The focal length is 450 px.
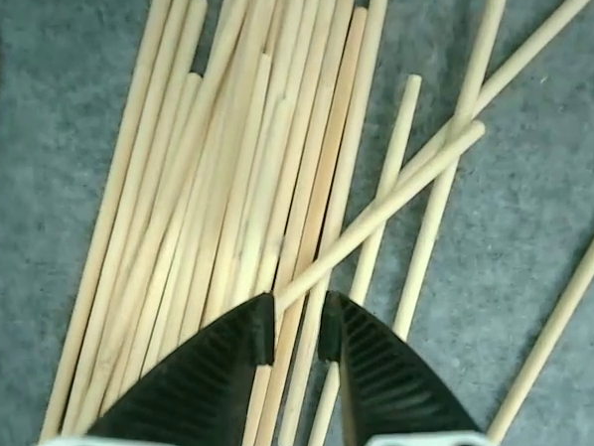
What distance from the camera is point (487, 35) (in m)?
0.15

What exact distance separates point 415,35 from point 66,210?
0.14 m

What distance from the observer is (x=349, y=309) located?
12.2cm

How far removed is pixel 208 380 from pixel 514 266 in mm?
121

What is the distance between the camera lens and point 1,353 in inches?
6.91

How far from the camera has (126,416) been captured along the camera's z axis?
8.3cm

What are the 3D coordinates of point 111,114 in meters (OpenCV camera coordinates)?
(-0.067, -0.039, 0.164)

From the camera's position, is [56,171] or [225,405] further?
[56,171]

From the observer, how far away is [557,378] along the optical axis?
6.58 inches

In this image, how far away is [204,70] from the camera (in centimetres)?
16.3

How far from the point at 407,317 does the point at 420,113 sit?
7.4cm

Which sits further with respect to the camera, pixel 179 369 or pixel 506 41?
pixel 506 41

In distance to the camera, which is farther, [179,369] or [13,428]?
[13,428]

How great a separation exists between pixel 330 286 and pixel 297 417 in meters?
0.05

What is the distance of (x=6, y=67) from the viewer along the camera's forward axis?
163 mm

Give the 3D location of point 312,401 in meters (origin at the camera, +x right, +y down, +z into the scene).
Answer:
(0.006, 0.069, 0.173)

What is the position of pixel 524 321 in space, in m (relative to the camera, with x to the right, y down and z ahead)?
(0.085, 0.036, 0.165)

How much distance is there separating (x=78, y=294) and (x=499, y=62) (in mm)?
172

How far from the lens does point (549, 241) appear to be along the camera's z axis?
0.16m

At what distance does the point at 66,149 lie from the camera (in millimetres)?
166

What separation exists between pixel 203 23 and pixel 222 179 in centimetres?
5.5
